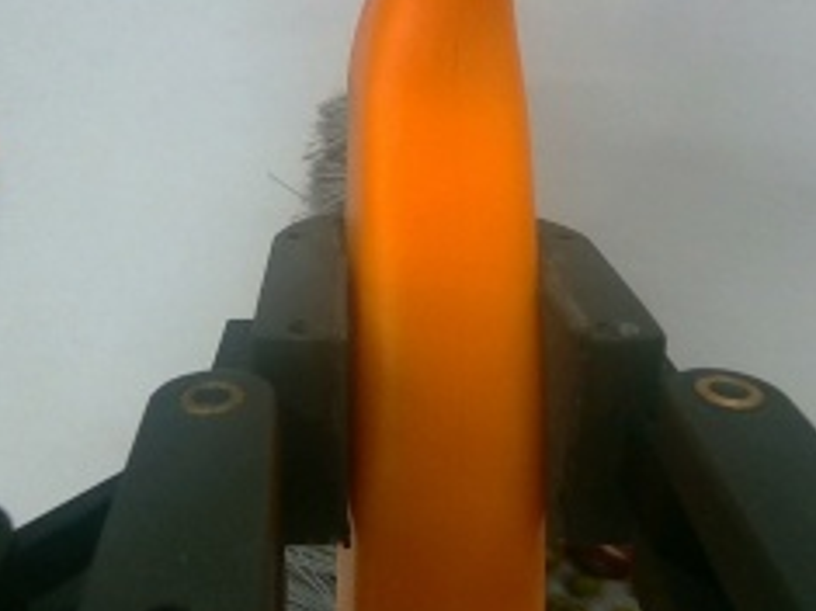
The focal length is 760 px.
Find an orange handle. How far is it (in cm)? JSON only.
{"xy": [446, 591], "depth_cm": 7.8}
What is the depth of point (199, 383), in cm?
7.4
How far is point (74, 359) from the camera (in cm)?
17.5
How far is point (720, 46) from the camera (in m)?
0.144
